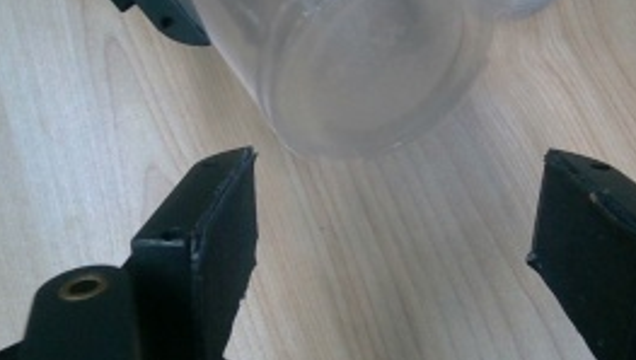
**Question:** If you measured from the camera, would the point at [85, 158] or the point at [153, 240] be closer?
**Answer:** point at [153, 240]

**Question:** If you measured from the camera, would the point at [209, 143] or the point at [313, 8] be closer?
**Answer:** point at [313, 8]

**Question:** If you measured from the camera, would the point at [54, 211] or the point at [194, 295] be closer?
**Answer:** point at [194, 295]

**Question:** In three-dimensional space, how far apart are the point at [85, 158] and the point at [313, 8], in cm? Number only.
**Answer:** 15.8

